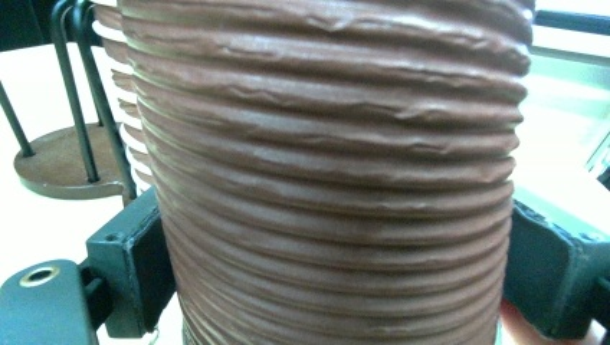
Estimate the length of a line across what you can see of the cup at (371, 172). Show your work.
Actual size ≈ 6.2 cm
Endpoints: (153, 172), (510, 172)
Size in the image = 510 - 153 = 357 px
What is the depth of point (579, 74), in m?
1.27
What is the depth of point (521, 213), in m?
0.07
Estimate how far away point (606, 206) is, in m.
0.30
